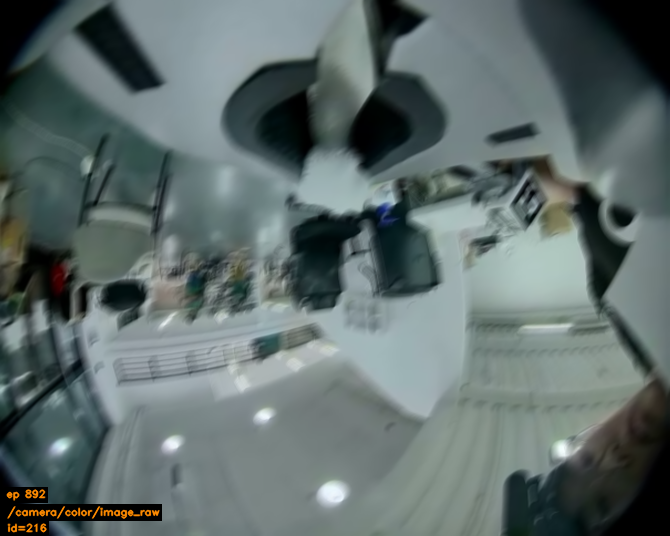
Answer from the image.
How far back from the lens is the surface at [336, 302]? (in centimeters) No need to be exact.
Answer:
The camera is 180 centimeters from the surface at [336, 302].
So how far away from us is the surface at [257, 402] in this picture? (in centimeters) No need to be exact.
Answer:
Its depth is about 443 centimeters.
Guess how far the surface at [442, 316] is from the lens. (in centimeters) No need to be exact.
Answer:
About 163 centimeters.
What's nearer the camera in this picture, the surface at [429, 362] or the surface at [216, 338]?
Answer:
Looks like the surface at [429, 362].
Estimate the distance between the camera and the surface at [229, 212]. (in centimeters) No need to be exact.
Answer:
Around 174 centimeters.
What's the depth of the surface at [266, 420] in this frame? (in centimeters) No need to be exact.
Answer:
Around 382 centimeters.
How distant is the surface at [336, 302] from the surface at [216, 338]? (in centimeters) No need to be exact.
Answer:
Roughly 525 centimeters.
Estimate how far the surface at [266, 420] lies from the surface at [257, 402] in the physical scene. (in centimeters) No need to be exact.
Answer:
Straight line: 81 centimeters.
